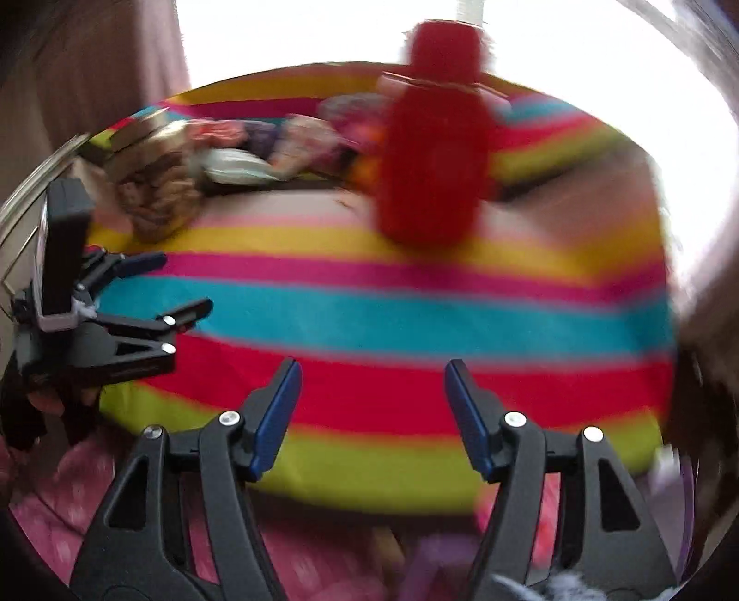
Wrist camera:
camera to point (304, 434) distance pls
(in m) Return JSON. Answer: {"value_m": 0.188}
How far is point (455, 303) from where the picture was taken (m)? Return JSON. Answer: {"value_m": 0.257}
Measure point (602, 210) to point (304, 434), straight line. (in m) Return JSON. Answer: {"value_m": 0.387}
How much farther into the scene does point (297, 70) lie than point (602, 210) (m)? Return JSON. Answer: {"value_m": 0.161}
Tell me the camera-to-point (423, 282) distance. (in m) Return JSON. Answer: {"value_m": 0.271}
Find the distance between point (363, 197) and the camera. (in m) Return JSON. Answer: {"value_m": 0.365}
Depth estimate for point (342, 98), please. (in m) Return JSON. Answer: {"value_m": 0.428}
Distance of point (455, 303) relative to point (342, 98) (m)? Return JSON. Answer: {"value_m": 0.432}
